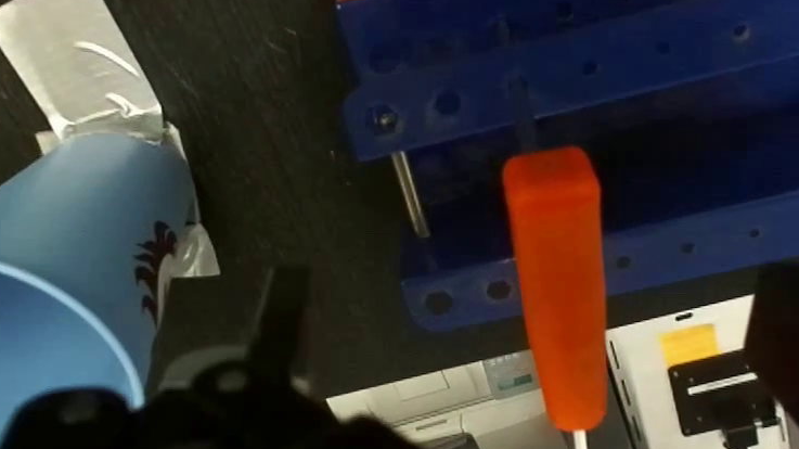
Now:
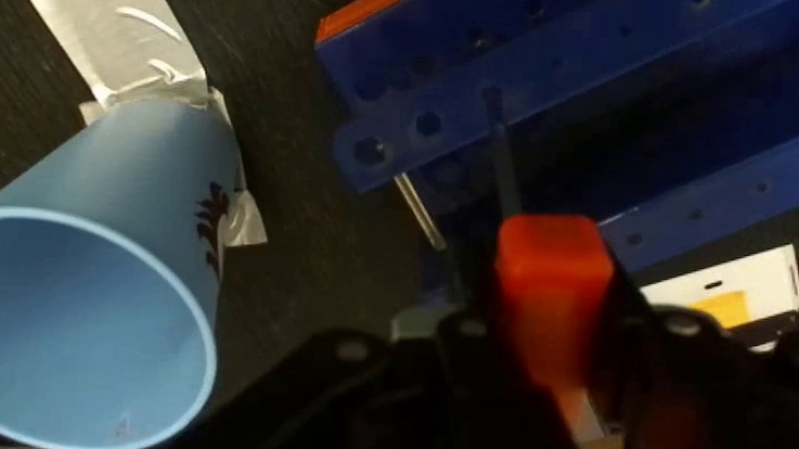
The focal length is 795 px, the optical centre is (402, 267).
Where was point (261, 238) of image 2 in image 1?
[214, 270]
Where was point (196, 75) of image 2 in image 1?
[153, 110]
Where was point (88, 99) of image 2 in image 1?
[44, 128]
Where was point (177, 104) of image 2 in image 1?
[130, 140]
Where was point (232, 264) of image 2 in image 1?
[184, 294]
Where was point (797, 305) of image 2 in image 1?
hidden
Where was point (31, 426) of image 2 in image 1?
out of view
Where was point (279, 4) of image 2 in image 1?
[236, 46]
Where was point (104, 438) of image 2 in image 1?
out of view
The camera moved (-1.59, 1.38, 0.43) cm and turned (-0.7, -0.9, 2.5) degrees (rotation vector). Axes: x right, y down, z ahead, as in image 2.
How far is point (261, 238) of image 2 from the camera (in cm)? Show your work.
In image 1: (214, 270)
Lens distortion: small
Without the rotation = (214, 270) rotated by (0.7, 0.9, -2.5) degrees = (227, 268)
Disparity in x = 227 - 261 = -34 px
Pixels from centre = 227 - 402 = -175 px
Depth = (focal length · move right - pixels from centre · move ahead) / disparity = (795 · (-1.59) - (-175) · 0.43) / (-34) = (-1264.05 - (-75.25)) / (-34) = -1188.8 / (-34) = 35.0 cm
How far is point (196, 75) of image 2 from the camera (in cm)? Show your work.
In image 1: (153, 110)
Lens distortion: small
Without the rotation = (153, 110) rotated by (0.7, 0.9, -2.5) degrees = (159, 111)
Disparity in x = 159 - 196 = -37 px
Pixels from centre = 159 - 402 = -243 px
Depth = (focal length · move right - pixels from centre · move ahead) / disparity = (795 · (-1.59) - (-243) · 0.43) / (-37) = (-1264.05 - (-104.49)) / (-37) = -1159.56 / (-37) = 31.3 cm
